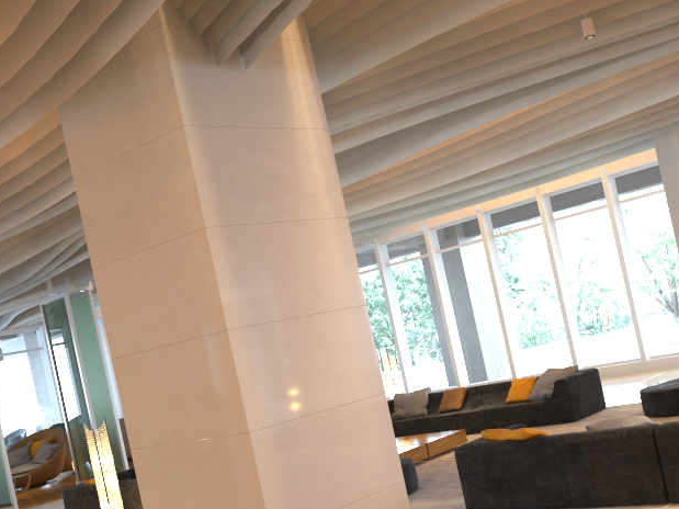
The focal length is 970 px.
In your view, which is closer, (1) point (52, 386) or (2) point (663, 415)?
(2) point (663, 415)

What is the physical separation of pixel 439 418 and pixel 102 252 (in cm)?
789

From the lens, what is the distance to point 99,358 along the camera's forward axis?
656 inches

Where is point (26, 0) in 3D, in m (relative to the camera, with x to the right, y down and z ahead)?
(-1.66, -1.35, 5.43)

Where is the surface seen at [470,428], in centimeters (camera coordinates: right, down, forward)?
(180, 240, 1322)

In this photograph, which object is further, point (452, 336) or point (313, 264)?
point (452, 336)

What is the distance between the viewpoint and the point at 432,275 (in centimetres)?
1981

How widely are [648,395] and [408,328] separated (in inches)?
379

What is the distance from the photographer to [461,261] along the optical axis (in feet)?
63.3

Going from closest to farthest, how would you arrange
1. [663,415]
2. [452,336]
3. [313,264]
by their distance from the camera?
[313,264] → [663,415] → [452,336]

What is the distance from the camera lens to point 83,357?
55.4 feet

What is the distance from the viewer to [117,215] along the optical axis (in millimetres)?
6503

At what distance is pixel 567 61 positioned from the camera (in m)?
8.30

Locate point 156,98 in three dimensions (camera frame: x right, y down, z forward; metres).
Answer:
(-1.11, -0.95, 6.12)

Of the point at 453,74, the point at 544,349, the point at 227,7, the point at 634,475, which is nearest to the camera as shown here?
the point at 227,7

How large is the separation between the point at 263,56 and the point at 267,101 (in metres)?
0.31

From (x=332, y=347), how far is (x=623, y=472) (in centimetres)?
240

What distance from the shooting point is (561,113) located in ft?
37.3

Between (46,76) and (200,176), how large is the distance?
3.69 ft

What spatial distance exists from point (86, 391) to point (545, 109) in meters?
9.08

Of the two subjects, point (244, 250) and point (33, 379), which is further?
point (33, 379)

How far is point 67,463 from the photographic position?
19.5 m

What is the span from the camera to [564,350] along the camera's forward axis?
1780 centimetres
